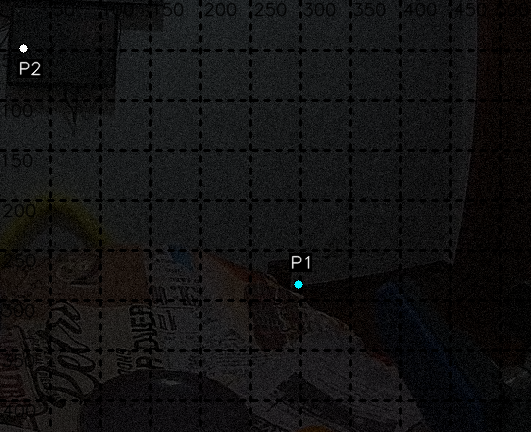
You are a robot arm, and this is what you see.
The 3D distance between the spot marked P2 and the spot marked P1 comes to 5.2 feet.
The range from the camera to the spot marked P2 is 4.3 feet.
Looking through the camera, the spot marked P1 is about 7.1 feet away.
